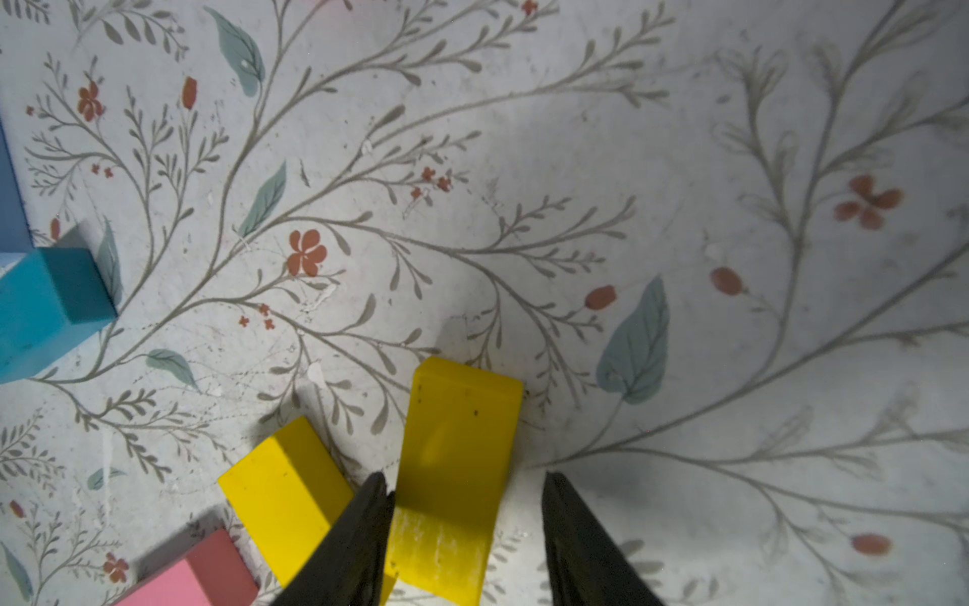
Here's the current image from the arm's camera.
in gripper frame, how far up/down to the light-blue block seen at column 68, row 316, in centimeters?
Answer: Go 2.7 centimeters up.
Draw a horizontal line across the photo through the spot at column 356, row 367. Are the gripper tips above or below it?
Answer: The gripper tips appear below the spot at column 356, row 367 in the photo.
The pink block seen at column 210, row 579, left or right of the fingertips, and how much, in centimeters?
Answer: Should be 9.4 centimeters left.
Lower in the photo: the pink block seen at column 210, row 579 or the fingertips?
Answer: The pink block seen at column 210, row 579 is lower in the photo.
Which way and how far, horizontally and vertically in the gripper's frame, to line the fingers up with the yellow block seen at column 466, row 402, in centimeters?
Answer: You'd move 0.2 centimeters left and 2.4 centimeters up.
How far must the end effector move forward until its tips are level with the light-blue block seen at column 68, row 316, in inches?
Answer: Looks like 1.7 inches.
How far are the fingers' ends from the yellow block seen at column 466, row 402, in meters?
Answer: 0.025 meters, roughly.
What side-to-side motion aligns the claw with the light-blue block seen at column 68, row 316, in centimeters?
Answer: It's 14.6 centimeters left.
